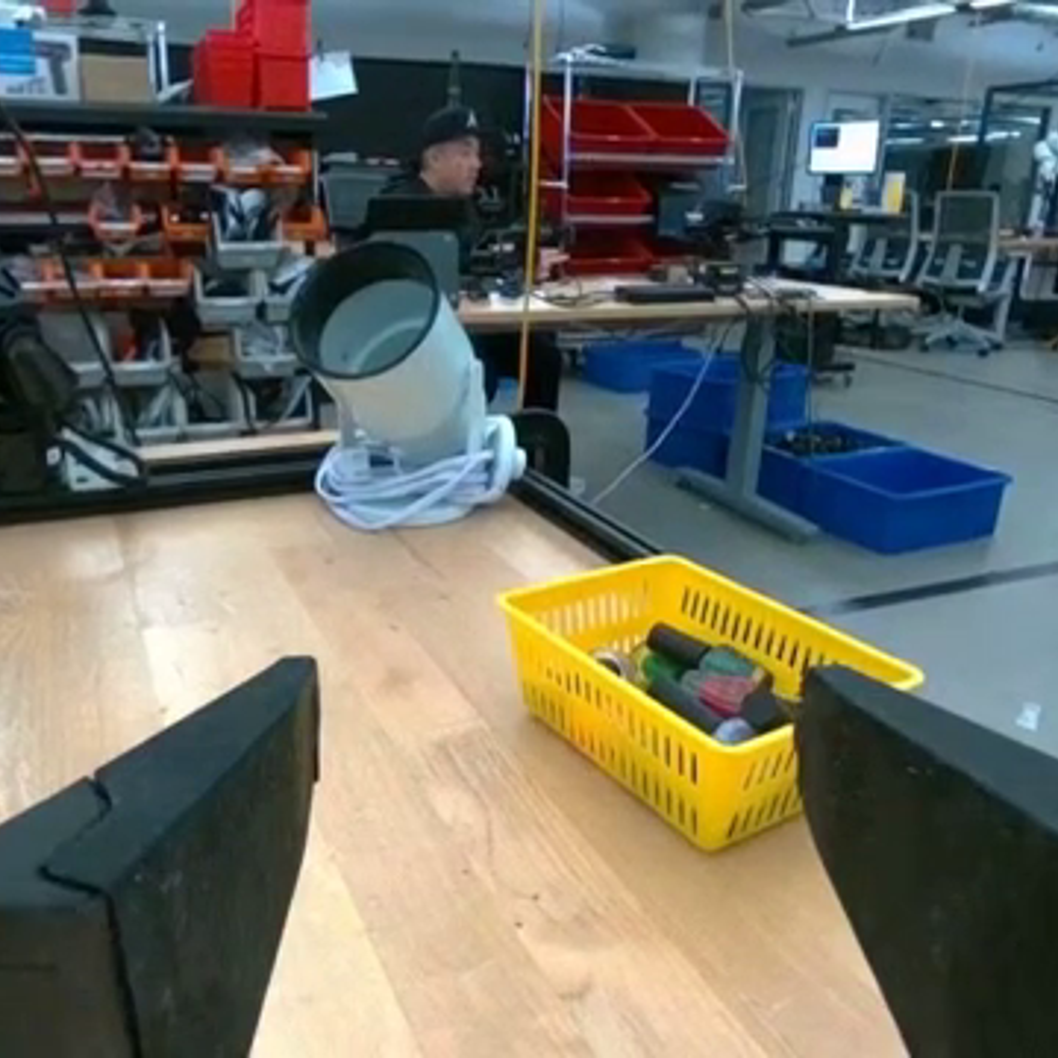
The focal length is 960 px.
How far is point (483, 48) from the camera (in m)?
4.717
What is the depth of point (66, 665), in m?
0.488
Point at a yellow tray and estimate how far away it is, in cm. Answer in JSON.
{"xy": [718, 789], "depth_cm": 34.3}
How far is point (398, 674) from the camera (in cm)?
48.5
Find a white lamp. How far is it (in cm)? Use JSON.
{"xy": [424, 459], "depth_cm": 69.9}
